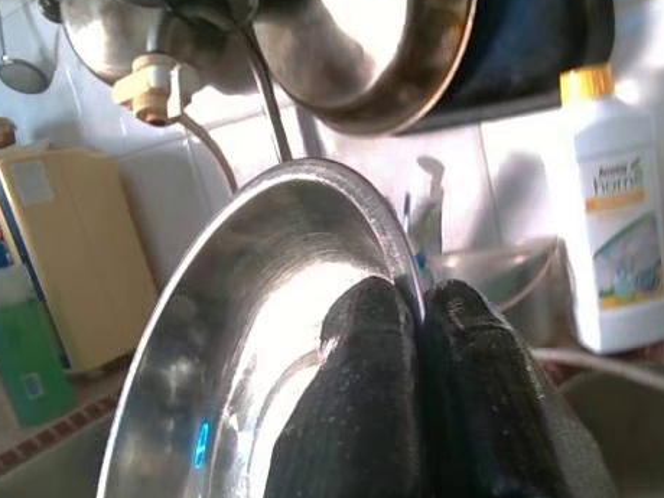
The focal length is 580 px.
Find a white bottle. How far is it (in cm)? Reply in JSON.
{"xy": [601, 169], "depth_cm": 43.4}
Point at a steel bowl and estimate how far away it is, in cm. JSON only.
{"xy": [223, 368], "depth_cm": 20.5}
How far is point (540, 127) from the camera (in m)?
0.54
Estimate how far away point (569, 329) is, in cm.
49.8
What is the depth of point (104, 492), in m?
0.19
